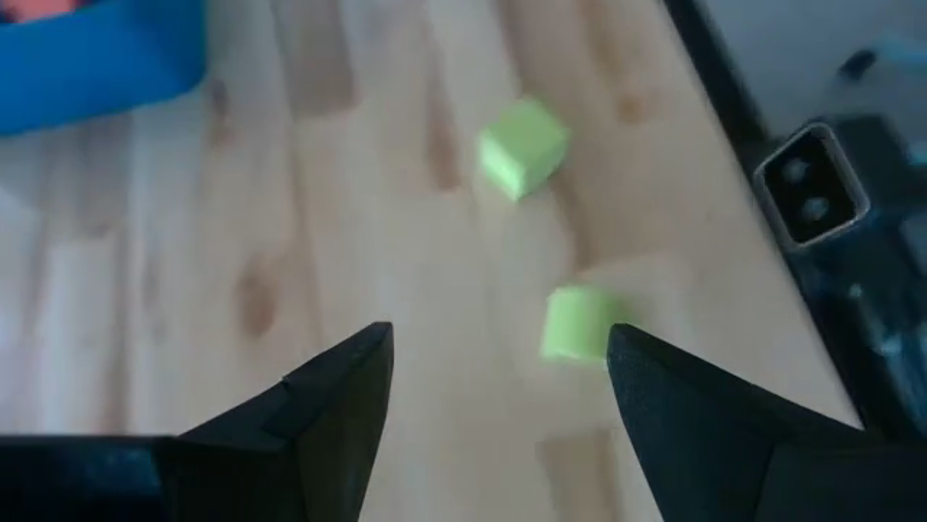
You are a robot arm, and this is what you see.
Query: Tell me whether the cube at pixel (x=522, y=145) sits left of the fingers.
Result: no
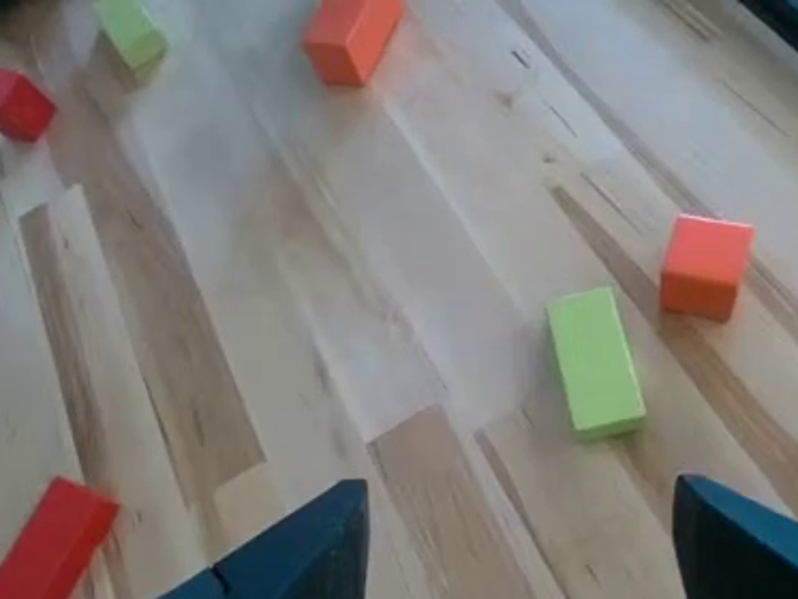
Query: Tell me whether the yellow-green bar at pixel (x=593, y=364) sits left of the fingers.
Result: no
